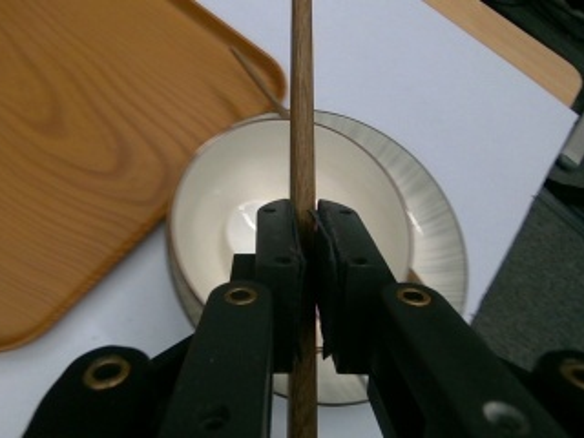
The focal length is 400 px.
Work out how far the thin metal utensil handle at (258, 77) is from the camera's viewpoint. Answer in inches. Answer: 11.5 inches
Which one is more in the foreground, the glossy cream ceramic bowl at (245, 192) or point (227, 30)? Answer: The glossy cream ceramic bowl at (245, 192)
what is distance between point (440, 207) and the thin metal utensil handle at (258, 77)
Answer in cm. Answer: 15.7 centimetres
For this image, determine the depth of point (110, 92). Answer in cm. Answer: 26.7 centimetres
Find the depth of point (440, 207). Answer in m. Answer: 0.263 metres
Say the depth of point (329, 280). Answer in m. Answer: 0.085 metres
